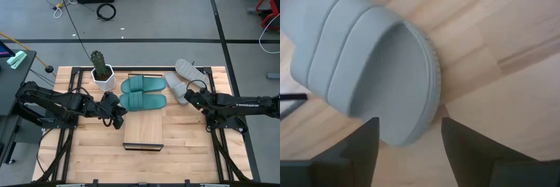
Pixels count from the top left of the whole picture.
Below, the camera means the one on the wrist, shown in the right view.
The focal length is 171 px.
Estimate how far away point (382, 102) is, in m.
0.149
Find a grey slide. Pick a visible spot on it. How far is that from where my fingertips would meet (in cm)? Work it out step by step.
Where the fingertips would meet: at (413, 122), depth ≈ 10.9 cm
Grey slide: at (363, 66), depth ≈ 12.7 cm
Forward = object depth − fingertip depth = 12.7 − 10.9 = 1.8 cm
Right of the fingertips ≈ -3.6 cm
Down from the fingertips ≈ -3.9 cm
Distance = √(forward² + right² + down²) = √(1.8² + (-3.6)² + (-3.9)²) = 5.6 cm
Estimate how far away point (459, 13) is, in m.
0.136
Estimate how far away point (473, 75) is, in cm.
13.3
